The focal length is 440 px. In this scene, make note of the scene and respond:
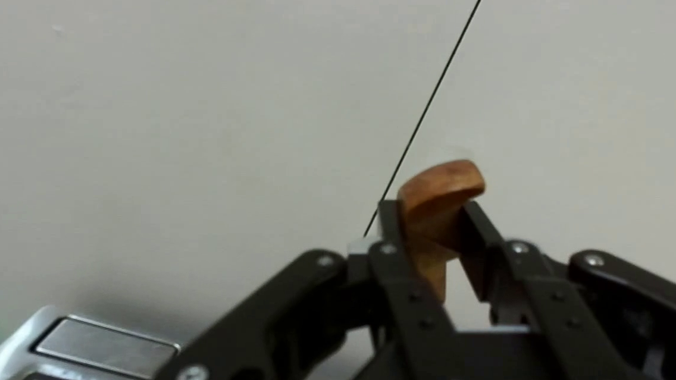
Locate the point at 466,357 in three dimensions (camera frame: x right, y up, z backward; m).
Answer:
(0.023, -0.030, -0.079)

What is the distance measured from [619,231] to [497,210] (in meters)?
0.078

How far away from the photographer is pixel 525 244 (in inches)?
5.13

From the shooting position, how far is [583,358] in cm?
7.6

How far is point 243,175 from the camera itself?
10.01 inches

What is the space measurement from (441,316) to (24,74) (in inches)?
10.03

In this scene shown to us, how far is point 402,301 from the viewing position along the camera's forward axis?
0.315 ft

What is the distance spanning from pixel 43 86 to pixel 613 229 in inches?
13.31

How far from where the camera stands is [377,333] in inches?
4.33

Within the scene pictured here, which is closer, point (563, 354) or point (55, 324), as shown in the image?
point (563, 354)

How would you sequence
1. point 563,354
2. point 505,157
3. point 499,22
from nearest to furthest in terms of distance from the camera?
point 563,354 < point 499,22 < point 505,157

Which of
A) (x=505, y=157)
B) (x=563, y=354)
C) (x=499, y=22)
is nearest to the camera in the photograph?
(x=563, y=354)

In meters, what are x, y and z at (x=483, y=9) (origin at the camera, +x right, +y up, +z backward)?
(0.076, 0.094, -0.223)

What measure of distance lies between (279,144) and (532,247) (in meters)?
0.156

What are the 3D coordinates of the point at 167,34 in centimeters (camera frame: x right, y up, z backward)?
(-8.9, 8.1, -23.0)

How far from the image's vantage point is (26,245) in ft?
0.886

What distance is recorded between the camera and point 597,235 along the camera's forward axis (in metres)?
0.264

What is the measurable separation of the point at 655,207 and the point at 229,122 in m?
0.256

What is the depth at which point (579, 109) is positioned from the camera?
238 mm

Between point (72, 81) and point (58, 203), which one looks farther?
point (58, 203)

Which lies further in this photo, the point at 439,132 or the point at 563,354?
the point at 439,132

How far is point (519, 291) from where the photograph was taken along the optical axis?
0.107m

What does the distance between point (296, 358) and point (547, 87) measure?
0.667 ft
